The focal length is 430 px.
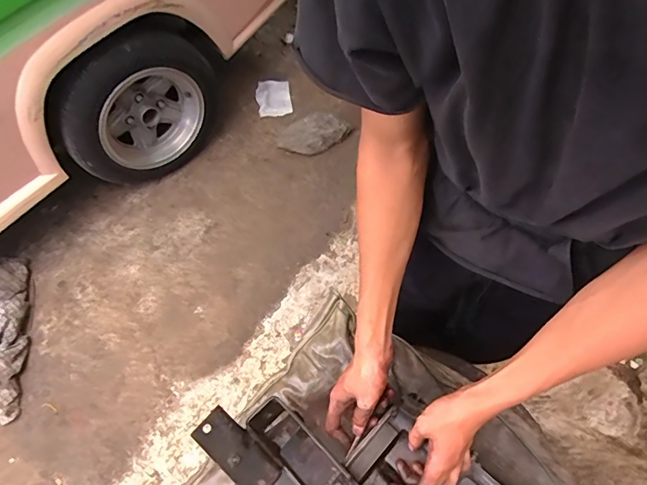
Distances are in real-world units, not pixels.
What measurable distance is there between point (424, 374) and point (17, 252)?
4.353 ft

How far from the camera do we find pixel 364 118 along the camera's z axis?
1.324ft

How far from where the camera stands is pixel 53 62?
107.9 centimetres

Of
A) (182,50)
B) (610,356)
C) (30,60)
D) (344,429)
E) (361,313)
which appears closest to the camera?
(610,356)

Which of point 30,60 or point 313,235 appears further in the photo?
point 313,235

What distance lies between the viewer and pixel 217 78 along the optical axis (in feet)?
5.14

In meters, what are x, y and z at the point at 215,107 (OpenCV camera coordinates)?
(-0.386, -0.486, 1.574)

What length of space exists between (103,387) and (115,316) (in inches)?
8.18

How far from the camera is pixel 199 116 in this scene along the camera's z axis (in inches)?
59.72

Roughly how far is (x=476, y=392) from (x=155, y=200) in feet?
4.36

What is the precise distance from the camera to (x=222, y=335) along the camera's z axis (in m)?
1.31

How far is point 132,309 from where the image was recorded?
137.0 centimetres

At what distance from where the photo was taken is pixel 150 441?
121.9 cm

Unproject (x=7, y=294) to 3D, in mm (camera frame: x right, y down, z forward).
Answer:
(-960, 160, 1370)

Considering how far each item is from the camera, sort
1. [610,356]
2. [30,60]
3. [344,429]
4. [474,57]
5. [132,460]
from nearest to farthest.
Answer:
[474,57] < [610,356] < [344,429] < [30,60] < [132,460]

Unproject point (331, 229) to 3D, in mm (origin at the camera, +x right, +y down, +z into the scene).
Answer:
(30, -45, 1450)

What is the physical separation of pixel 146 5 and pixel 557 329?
4.034 ft

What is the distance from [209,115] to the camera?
1560 millimetres

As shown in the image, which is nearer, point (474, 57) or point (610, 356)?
point (474, 57)

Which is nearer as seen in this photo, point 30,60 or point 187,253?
point 30,60

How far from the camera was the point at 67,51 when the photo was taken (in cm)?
108.2

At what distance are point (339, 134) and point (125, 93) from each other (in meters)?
0.69

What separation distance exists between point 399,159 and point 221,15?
121.9cm
